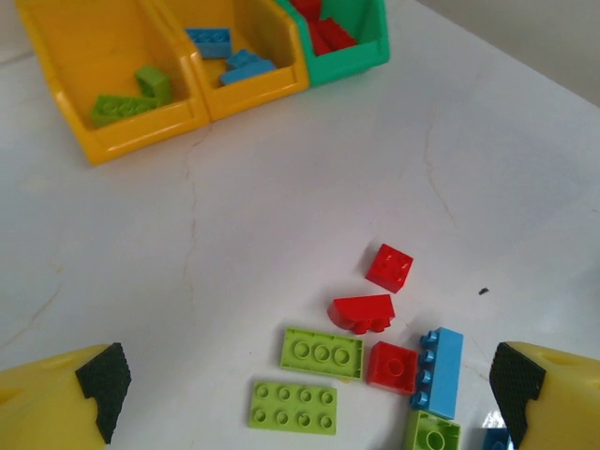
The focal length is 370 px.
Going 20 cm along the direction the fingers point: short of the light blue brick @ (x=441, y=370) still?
no

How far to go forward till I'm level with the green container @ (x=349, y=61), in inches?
15.9 in

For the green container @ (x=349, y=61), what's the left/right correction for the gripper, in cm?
5.3 cm to the right

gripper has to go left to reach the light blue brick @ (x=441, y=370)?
no

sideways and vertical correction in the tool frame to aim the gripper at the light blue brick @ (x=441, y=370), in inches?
4.0 in to the right, 5.7 in down

